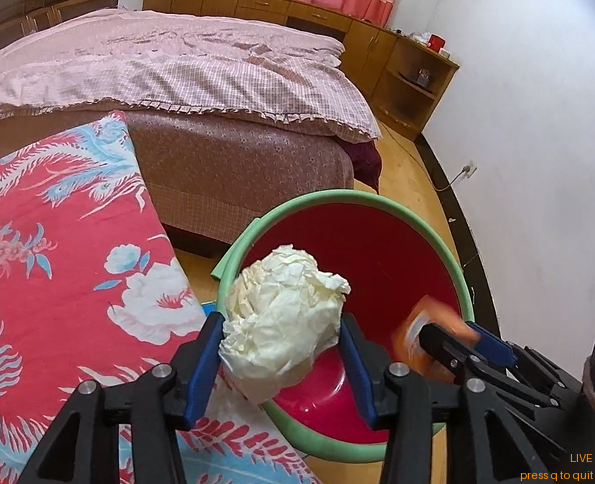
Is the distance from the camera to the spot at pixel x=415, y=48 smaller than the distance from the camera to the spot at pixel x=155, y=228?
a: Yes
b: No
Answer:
b: No
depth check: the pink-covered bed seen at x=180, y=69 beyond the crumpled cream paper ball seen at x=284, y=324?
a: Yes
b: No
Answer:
a: Yes
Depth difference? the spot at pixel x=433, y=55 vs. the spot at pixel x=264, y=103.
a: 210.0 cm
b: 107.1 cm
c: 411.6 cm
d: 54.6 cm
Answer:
b: 107.1 cm
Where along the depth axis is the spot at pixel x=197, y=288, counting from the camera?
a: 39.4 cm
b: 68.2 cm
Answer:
b: 68.2 cm
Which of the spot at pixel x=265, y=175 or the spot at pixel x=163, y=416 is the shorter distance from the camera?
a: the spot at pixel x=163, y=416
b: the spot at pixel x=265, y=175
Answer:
a: the spot at pixel x=163, y=416
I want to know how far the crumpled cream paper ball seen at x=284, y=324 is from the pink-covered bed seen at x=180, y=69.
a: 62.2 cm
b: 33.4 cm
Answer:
a: 62.2 cm
